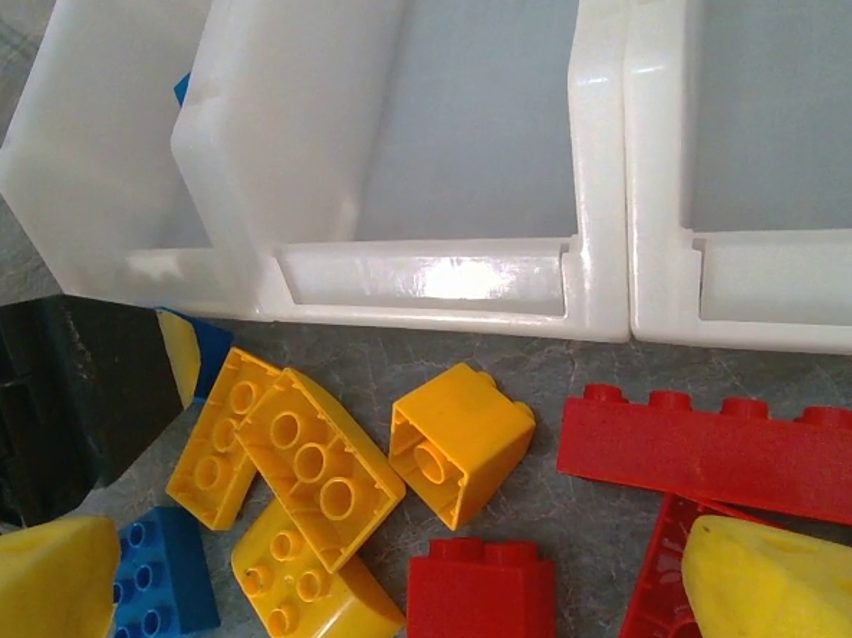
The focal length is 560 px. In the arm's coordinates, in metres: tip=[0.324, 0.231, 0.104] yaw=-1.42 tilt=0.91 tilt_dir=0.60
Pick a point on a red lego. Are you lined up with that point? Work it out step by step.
Red lego: at (479, 597)
Where the gripper would land, going straight down: (531, 539)
Offset right in the image ≈ -0.010 m
Offset up in the image ≈ -0.013 m
Image right, in the arm's axes = (cos(yaw), sin(yaw)) = (cos(-1.42), sin(-1.42)) = (0.150, -0.989)
Image up, in the arm's axes = (-sin(yaw), cos(yaw)) = (0.989, 0.150)
Move = offset right × image right + offset up × image up = -0.010 × (0.150, -0.989) + (-0.013) × (0.989, 0.150) = (-0.014, 0.008) m
Target = tip + move = (0.324, 0.231) + (-0.014, 0.008) = (0.310, 0.239) m
Distance to move = √((-0.014)² + 0.008²) = 0.016 m
Lined up (within 0.02 m)? 0.016 < 0.02, so yes
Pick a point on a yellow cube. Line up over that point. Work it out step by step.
Yellow cube: at (460, 437)
Where the gripper would land, going straight down: (531, 539)
Offset right in the image ≈ -0.015 m
Offset up in the image ≈ 0.028 m
Image right, in the arm's axes = (cos(yaw), sin(yaw)) = (cos(-1.42), sin(-1.42)) = (0.150, -0.989)
Image up, in the arm's axes = (-sin(yaw), cos(yaw)) = (0.989, 0.150)
Move = offset right × image right + offset up × image up = -0.015 × (0.150, -0.989) + 0.028 × (0.989, 0.150) = (0.025, 0.019) m
Target = tip + move = (0.324, 0.231) + (0.025, 0.019) = (0.349, 0.250) m
Distance to move = √(0.025² + 0.019²) = 0.031 m
Lined up already (within 0.02 m)? 0.031 ≥ 0.02, so no
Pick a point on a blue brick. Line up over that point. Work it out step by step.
Blue brick: at (163, 589)
Where the gripper would land, going straight down: (531, 539)
Offset right in the image ≈ -0.136 m
Offset up in the image ≈ -0.018 m
Image right, in the arm's axes = (cos(yaw), sin(yaw)) = (cos(-1.42), sin(-1.42)) = (0.150, -0.989)
Image up, in the arm's axes = (-sin(yaw), cos(yaw)) = (0.989, 0.150)
Move = offset right × image right + offset up × image up = -0.136 × (0.150, -0.989) + (-0.018) × (0.989, 0.150) = (-0.038, 0.132) m
Target = tip + move = (0.324, 0.231) + (-0.038, 0.132) = (0.286, 0.363) m
Distance to move = √((-0.038)² + 0.132²) = 0.137 m
Lined up already (within 0.02 m)? 0.137 ≥ 0.02, so no
